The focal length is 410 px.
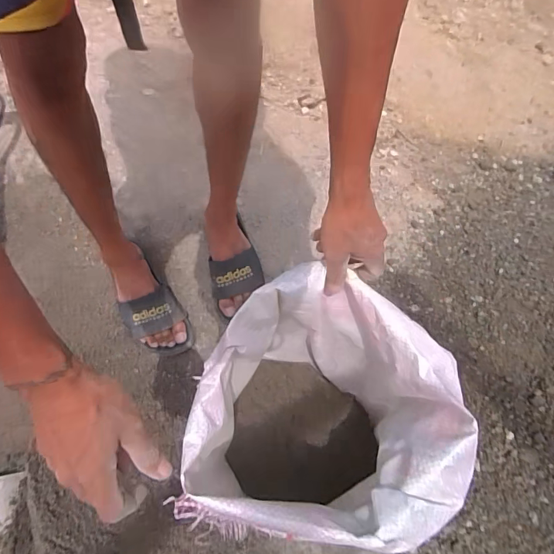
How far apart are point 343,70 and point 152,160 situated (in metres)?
0.650

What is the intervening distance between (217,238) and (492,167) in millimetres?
838

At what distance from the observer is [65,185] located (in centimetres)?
55.7

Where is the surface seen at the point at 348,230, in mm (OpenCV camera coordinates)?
(73, -48, 415)

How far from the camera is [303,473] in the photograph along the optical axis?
641 millimetres

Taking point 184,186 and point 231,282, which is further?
point 184,186

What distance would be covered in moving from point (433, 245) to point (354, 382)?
16.70 inches

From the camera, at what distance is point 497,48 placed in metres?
1.333

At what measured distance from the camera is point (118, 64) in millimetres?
993

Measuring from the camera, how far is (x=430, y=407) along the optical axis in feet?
1.516

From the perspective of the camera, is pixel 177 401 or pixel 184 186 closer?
pixel 177 401

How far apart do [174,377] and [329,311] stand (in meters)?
0.359

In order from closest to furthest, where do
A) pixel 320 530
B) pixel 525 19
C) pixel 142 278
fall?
1. pixel 320 530
2. pixel 142 278
3. pixel 525 19

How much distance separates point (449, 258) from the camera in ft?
2.976

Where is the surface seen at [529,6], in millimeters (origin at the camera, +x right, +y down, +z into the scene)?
(970, -1038, 1551)

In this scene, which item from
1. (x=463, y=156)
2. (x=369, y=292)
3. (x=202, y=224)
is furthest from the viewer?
(x=463, y=156)

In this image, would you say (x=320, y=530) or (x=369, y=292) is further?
(x=369, y=292)

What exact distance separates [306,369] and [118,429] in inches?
17.63

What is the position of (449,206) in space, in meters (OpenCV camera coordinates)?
(0.434, -0.179, 1.020)

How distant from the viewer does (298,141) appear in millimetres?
1003

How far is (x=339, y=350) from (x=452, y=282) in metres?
0.390

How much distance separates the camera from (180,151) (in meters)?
0.911

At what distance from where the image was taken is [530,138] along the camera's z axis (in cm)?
116.2
